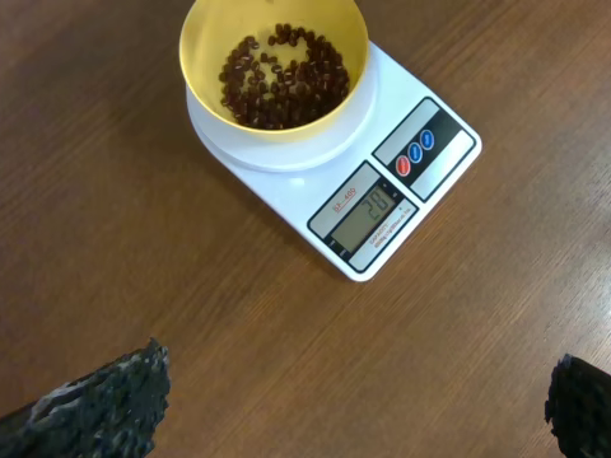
State the lateral offset of the scale seen at (355, 182) with respect to the gripper tips.
Answer: 0.7 centimetres to the left
For this image, determine the depth of the bowl seen at (222, 19).
1: 53.9 centimetres 2: 28.3 centimetres 3: 102.9 centimetres 4: 14.8 centimetres
Answer: 2
Shift needed to aim at the bowl seen at (222, 19), excluding any forward motion?
1: 9.9 centimetres to the right / 7.8 centimetres up 2: 9.9 centimetres to the right / 7.8 centimetres down 3: 9.9 centimetres to the left / 7.8 centimetres up 4: 9.9 centimetres to the left / 7.8 centimetres down
Answer: 3
How far must the end effector move forward until its tips are level with the scale seen at (355, 182)?
1: 11.1 centimetres 2: 91.7 centimetres 3: 45.3 centimetres 4: 22.4 centimetres
Answer: 4
